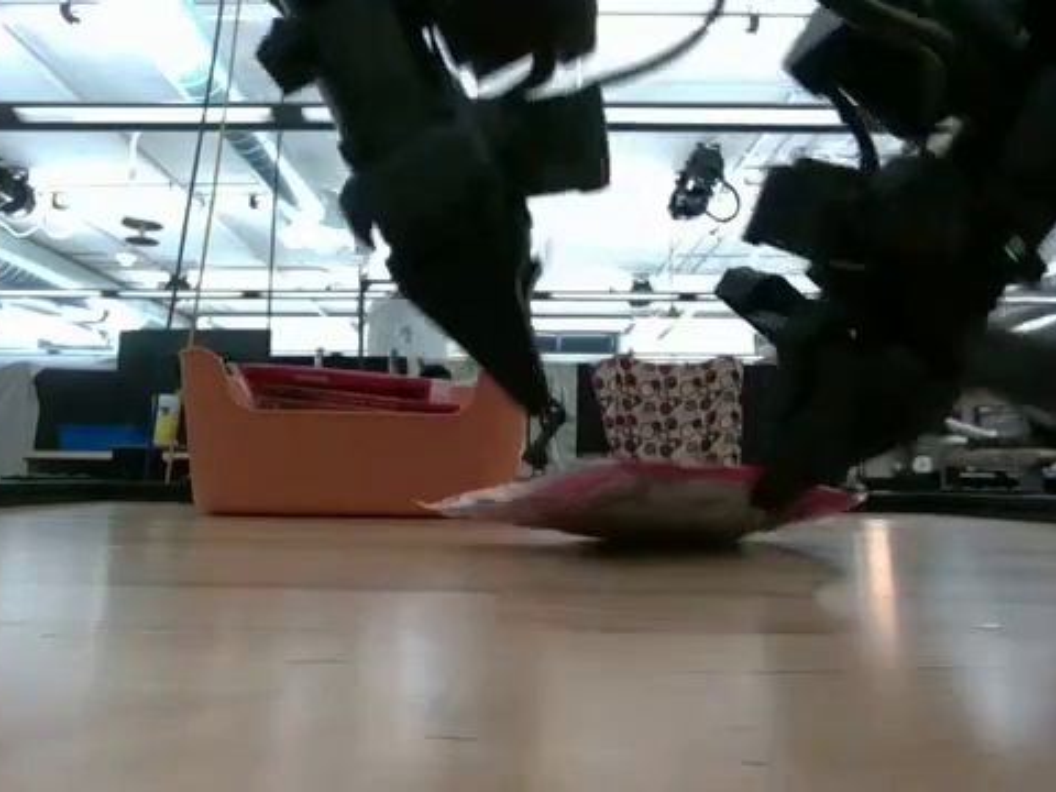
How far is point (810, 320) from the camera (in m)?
0.315
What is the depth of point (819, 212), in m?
0.257
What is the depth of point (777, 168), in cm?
27.9
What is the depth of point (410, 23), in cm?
32.6
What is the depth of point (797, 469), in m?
0.306
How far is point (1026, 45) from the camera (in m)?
0.261
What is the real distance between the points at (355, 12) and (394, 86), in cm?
4.0
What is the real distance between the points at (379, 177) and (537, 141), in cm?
9.3
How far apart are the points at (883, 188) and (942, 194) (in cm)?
2.0
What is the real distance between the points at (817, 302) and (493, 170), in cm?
16.3
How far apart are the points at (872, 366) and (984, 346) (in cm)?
4.0
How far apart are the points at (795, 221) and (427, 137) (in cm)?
13.7
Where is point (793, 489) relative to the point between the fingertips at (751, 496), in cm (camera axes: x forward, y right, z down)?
-0.6, 1.6, -0.4
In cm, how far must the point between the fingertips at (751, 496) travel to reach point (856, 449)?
4.7
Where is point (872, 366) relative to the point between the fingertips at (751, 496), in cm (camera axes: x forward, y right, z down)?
-5.0, 2.7, -5.5
